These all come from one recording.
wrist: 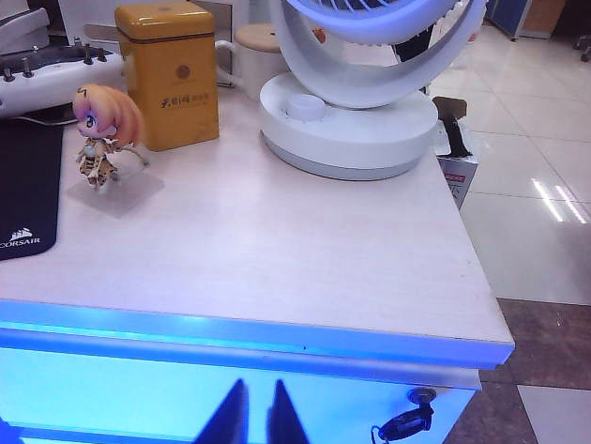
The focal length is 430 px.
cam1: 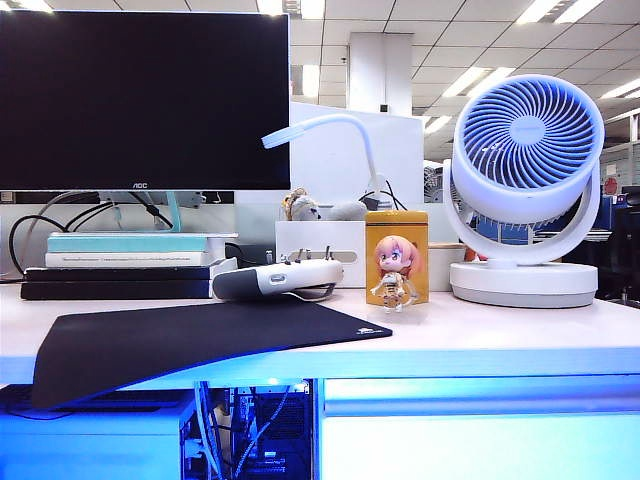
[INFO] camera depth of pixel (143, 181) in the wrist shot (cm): 41.8
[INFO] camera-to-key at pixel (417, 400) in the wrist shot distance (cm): 34.7
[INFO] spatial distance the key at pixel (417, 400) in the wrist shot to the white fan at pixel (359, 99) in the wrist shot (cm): 29.7
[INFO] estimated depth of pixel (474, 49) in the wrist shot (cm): 358.2
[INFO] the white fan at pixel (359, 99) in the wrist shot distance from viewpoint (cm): 45.5
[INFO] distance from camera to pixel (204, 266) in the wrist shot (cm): 33.6
